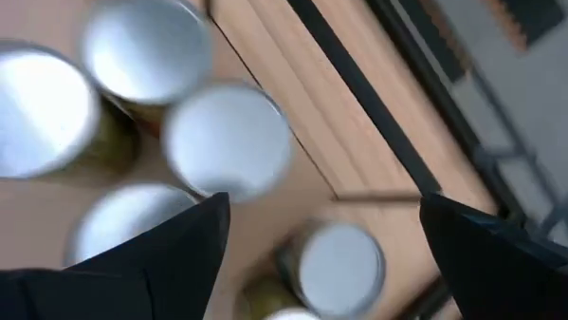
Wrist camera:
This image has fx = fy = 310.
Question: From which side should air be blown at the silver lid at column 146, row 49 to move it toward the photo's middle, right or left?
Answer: left

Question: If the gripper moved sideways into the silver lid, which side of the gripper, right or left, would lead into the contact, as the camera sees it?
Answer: left

